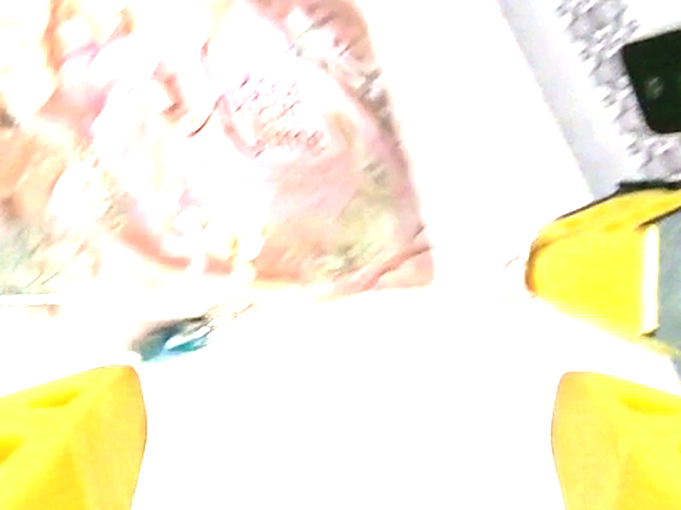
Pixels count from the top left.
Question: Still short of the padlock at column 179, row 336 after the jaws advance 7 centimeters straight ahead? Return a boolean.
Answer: true

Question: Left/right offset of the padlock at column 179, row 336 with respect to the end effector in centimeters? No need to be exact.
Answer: left by 7 centimeters

